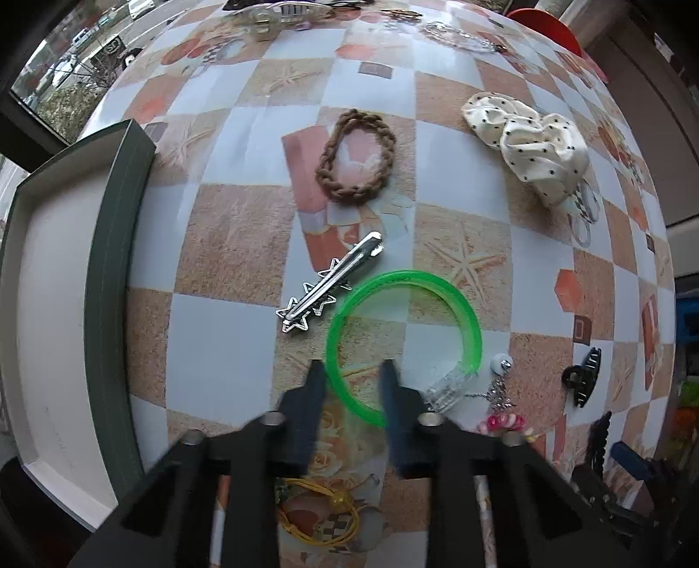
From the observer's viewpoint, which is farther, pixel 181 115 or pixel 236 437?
pixel 181 115

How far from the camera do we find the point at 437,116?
0.150 metres

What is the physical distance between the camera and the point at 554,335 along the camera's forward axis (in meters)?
0.139

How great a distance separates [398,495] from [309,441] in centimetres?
9.3

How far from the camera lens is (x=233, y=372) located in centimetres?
12.4

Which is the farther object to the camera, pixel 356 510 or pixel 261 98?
pixel 261 98

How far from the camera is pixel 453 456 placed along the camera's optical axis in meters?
0.063

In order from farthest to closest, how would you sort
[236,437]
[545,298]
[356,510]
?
[545,298] → [356,510] → [236,437]

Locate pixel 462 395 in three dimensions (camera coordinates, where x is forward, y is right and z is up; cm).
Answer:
(13.2, 6.0, -5.3)

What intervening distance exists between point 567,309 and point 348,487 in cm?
17.8

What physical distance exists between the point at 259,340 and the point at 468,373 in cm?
10.9

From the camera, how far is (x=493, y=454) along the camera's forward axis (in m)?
0.065

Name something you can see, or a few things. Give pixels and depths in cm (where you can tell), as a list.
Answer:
- green bangle [454, 302]
- green tray [108, 261]
- brown braided hair tie [356, 156]
- silver star hair clip [333, 282]: 12.8 cm

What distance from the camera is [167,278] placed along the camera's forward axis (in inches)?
4.96

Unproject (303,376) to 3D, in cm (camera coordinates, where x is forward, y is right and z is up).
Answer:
(12.7, -2.4, -3.8)

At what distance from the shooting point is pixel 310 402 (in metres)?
0.091

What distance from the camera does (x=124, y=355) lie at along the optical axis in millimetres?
118

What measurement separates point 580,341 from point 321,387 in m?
0.181
